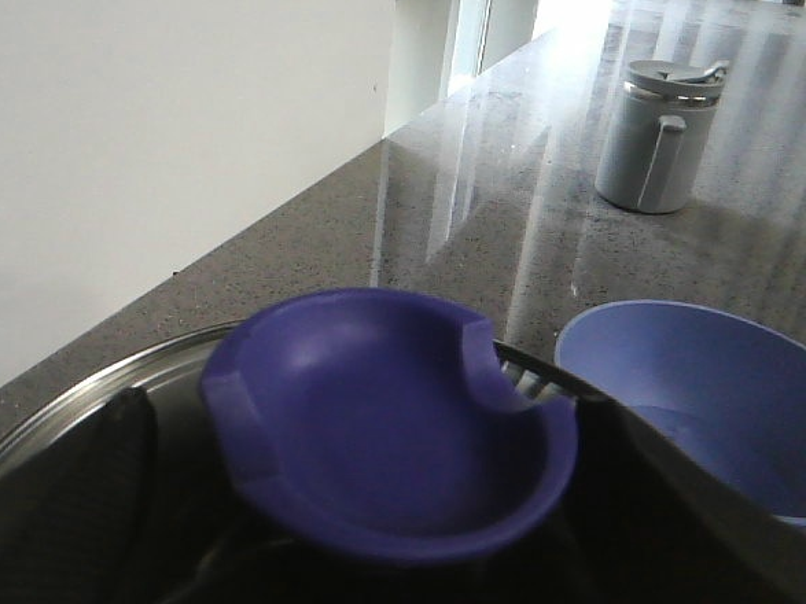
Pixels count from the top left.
the blue bowl at (x=374, y=428) fingertip range (cm): 0.4
